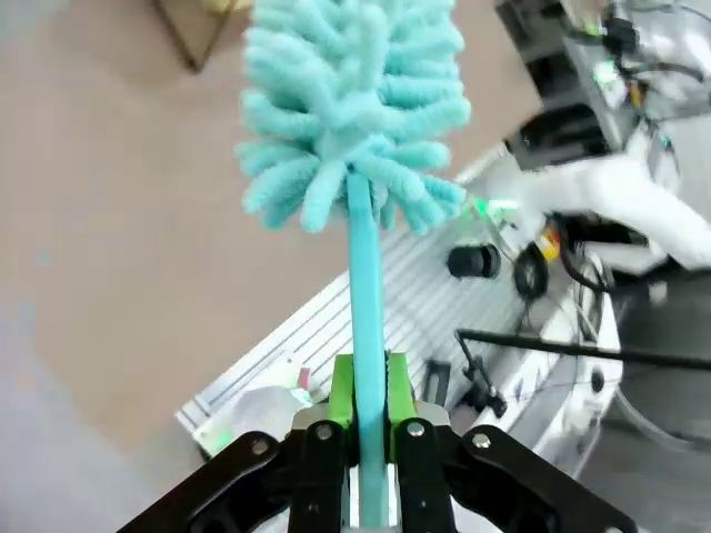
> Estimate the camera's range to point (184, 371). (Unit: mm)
506
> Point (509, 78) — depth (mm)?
878
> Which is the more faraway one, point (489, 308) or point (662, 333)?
point (662, 333)
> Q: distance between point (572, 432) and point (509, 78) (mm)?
1026
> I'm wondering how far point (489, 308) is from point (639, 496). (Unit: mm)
2064
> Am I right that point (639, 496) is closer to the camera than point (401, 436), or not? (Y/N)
N
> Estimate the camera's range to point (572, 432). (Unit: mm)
1043
